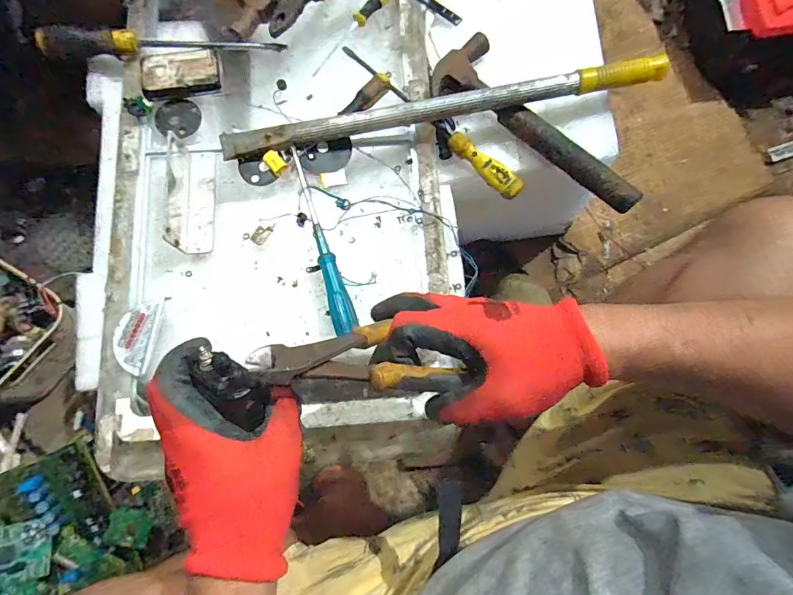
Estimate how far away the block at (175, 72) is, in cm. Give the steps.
Edges: (140, 78), (220, 71)
Actual span across the view: about 10.3 cm
Span in the image = sqrt((220 - 140)^2 + (78 - 71)^2) = 80 px
Focal length: about 410 px
Distance from the camera = focal length * actual span / span in the image = 410 * 10.3 / 80 = 52.8 cm
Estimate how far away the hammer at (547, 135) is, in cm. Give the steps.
Edges: (458, 49), (620, 213)
Actual span across the view: about 29.0 cm
Span in the image = sqrt((620 - 458)^2 + (213 - 49)^2) = 231 px
Distance from the camera = focal length * actual span / span in the image = 410 * 29.0 / 231 = 51.5 cm
